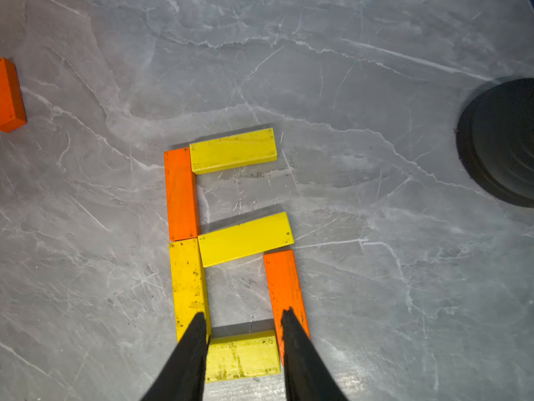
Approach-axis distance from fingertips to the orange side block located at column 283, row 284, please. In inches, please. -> roughly 3.5 inches
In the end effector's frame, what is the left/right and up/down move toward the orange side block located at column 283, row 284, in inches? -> right by 1.3 inches, then down by 2.8 inches
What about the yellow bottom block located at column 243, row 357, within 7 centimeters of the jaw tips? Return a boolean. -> false
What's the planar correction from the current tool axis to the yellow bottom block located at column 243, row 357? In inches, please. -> left by 0.1 inches, then down by 4.8 inches
